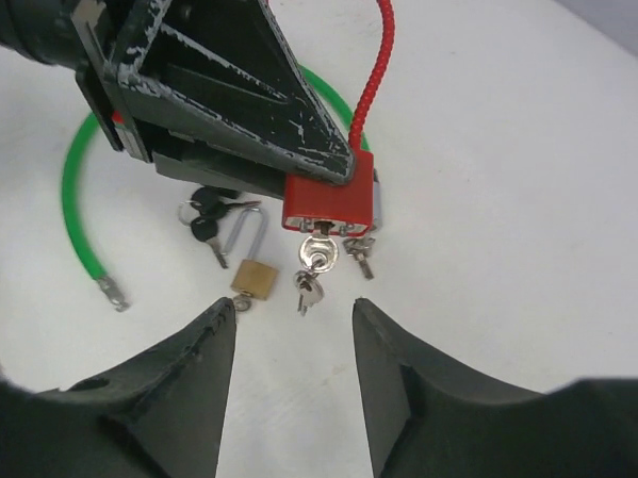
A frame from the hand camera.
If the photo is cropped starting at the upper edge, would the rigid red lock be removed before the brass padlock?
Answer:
Yes.
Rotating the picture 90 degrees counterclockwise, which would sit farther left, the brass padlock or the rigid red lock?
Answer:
The rigid red lock.
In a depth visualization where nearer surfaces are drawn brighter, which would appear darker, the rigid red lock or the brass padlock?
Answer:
The brass padlock.
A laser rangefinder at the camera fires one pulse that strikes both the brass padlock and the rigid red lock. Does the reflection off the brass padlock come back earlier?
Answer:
No.
